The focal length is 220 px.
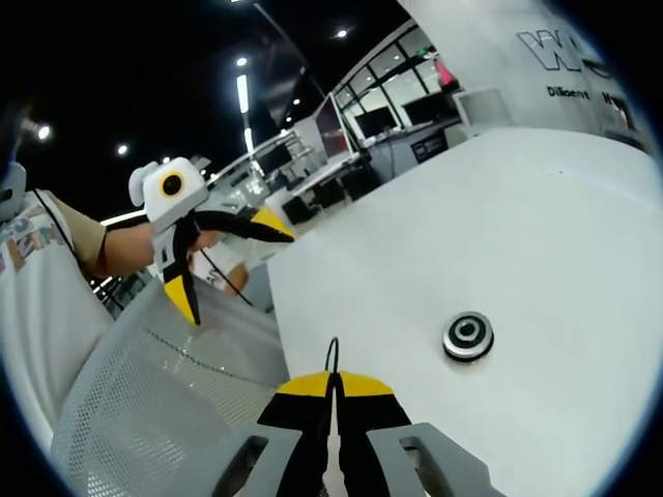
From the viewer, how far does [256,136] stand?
3.948m

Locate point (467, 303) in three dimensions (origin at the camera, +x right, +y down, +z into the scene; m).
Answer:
(0.129, 0.039, 0.182)

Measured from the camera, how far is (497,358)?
124 millimetres

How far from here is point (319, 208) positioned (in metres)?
3.519

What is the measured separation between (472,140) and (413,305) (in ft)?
2.842

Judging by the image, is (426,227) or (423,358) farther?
(426,227)

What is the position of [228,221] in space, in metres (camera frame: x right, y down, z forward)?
(-0.108, -0.044, 0.205)

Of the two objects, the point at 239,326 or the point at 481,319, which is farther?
the point at 239,326

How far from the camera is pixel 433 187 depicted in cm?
44.6

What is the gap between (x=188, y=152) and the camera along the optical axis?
2.948 meters

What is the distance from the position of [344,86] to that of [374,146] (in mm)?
2797

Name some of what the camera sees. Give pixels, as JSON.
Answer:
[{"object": "mesh chair", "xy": [156, 404]}]

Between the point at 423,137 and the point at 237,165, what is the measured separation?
12.814ft

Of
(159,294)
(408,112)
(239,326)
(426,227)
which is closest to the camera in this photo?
(159,294)

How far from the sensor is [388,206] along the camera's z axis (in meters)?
0.475

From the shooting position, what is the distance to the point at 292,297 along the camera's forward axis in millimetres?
355

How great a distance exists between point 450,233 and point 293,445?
313 mm

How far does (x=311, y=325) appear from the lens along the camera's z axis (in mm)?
275
